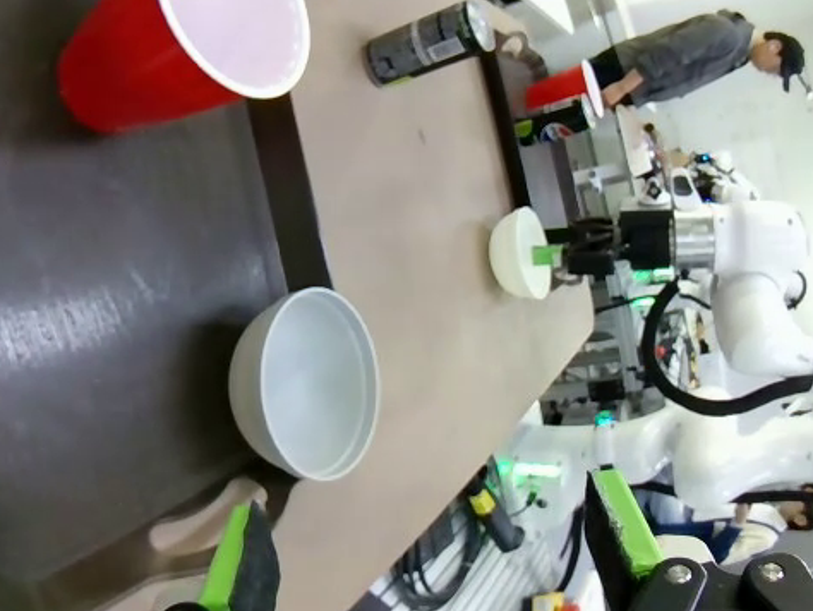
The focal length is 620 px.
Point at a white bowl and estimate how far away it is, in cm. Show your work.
Position in the image: (302, 376)
Endpoints: (303, 290), (303, 477)
Span in the image = 477 - 290 = 187 px
Physical span: about 11.3 cm
Depth = focal length * physical span / span in the image = 620 * 11.3 / 187 = 37.5 cm
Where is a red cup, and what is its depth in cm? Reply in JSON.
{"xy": [165, 19], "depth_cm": 21.8}
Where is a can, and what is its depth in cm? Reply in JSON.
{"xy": [455, 33], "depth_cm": 51.3}
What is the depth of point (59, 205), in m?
0.283
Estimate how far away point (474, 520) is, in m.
0.950
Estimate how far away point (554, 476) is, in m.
1.093
